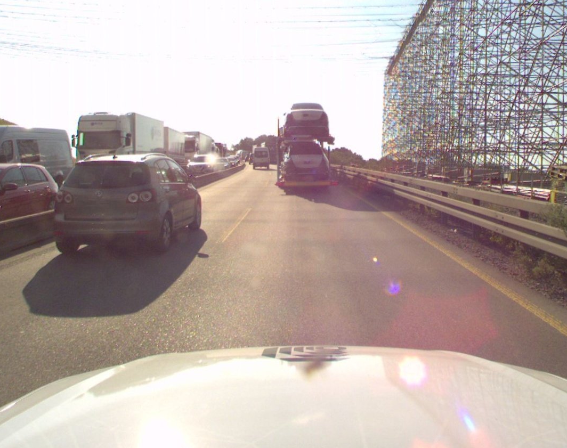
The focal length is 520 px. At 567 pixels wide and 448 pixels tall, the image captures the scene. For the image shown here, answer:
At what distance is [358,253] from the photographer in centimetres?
795

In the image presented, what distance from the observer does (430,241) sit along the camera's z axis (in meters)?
9.00

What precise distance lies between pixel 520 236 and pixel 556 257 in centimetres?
71

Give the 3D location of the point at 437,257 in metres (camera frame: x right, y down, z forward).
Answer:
(2.26, 0.47, 7.60)

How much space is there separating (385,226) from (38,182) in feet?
25.3

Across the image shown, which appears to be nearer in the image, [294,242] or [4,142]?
[294,242]

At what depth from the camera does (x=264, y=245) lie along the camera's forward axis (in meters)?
9.14

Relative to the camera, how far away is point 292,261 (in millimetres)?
7586

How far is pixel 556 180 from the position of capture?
592 inches

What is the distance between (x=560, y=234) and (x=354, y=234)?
185 inches

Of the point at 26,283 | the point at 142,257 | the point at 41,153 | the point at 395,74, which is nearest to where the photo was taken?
the point at 26,283

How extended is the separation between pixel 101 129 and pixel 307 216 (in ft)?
54.5

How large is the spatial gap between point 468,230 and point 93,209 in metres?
7.05

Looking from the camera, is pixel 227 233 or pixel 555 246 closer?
pixel 555 246

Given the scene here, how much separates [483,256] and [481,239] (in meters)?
1.51

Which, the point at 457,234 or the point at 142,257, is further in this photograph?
the point at 457,234

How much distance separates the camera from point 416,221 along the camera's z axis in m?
11.7

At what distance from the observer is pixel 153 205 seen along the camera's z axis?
770 centimetres

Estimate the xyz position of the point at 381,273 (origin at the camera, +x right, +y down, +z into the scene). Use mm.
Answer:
(1269, 601, 6745)

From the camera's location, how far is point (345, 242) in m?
9.30

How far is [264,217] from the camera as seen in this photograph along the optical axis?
13079 mm

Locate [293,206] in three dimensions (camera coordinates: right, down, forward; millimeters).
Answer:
(352, -560, 15711)

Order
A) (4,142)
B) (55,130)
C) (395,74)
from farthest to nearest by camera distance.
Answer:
(395,74), (55,130), (4,142)
